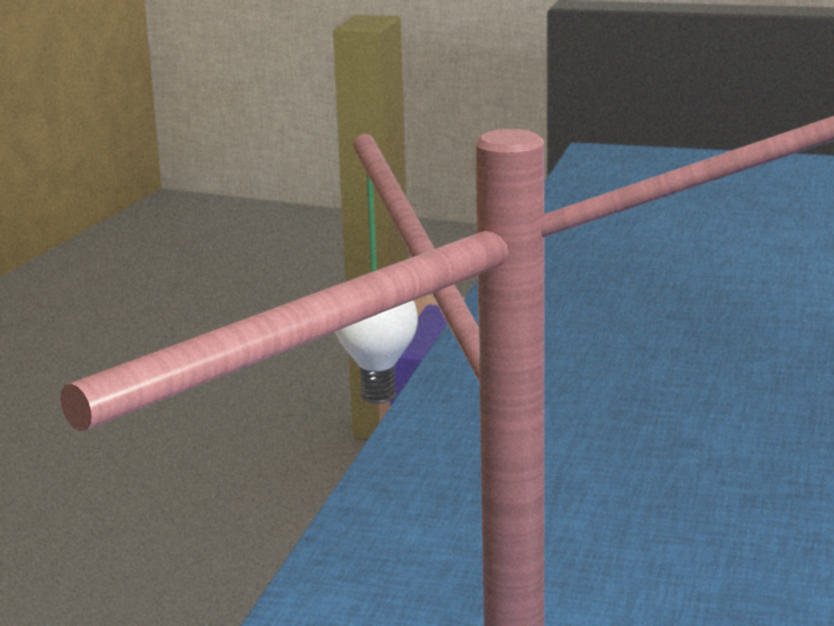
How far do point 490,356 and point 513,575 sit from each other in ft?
0.289

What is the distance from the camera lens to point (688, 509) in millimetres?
1091

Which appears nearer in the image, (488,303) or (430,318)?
(488,303)

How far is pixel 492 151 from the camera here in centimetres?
55.9

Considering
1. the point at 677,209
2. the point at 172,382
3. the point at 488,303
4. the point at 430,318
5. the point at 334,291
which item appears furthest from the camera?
the point at 430,318

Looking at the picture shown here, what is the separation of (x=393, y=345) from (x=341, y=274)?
9.780 feet

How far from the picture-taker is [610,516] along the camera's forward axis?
1.085 meters

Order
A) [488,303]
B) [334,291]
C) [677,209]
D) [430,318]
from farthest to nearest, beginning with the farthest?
[430,318]
[677,209]
[488,303]
[334,291]

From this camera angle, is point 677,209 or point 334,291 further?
point 677,209

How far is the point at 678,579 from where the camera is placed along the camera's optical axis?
3.316ft

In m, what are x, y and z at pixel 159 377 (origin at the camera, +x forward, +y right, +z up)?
(0.460, -0.071, -0.018)

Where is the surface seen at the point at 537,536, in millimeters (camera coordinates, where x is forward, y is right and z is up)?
(617, 45, -83)

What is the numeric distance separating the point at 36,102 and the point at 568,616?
3071mm

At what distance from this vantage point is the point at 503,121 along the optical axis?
3.896m

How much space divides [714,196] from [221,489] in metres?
1.341

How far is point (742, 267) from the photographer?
1501 mm

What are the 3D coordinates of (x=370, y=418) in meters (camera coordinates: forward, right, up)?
(2.929, -0.082, -0.186)

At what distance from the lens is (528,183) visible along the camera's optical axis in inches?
22.17

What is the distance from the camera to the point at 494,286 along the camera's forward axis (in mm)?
577

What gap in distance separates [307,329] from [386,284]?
38 mm

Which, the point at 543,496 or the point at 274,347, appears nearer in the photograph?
the point at 274,347

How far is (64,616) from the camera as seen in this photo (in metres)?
2.444

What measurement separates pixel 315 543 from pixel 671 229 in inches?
26.10
